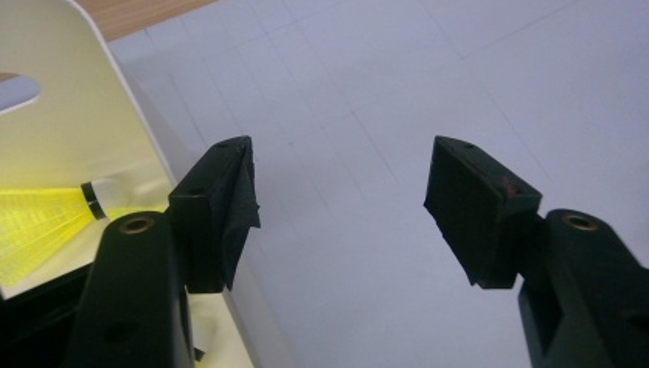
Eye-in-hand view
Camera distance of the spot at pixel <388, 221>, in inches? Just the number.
10.5
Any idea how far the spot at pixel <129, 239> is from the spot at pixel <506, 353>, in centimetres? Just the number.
27.7
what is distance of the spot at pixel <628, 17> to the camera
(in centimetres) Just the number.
34.3
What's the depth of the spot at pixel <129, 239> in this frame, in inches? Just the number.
2.7
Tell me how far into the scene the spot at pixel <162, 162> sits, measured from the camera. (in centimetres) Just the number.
10.1
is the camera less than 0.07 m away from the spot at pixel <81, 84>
No
